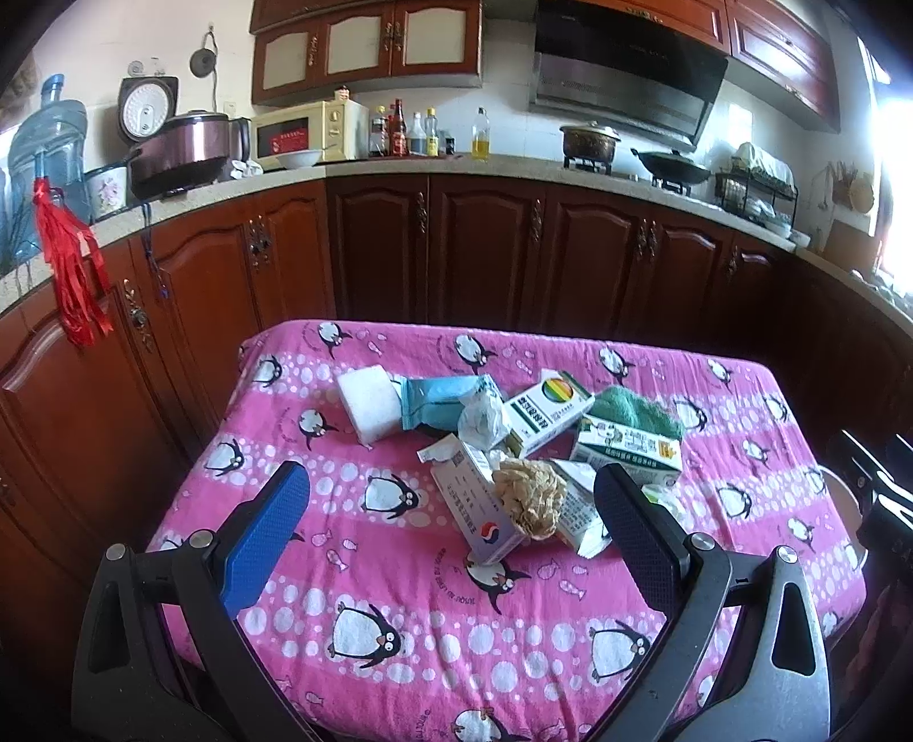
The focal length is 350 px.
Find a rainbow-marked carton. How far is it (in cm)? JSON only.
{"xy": [544, 413], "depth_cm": 34.1}
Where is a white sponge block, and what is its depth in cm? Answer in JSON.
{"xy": [368, 408], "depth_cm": 36.7}
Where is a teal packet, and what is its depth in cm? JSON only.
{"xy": [439, 399], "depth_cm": 36.3}
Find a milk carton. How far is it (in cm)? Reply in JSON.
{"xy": [627, 450], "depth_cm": 31.3}
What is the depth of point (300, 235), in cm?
104.0
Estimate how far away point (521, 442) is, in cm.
32.0
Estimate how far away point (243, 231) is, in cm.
75.8
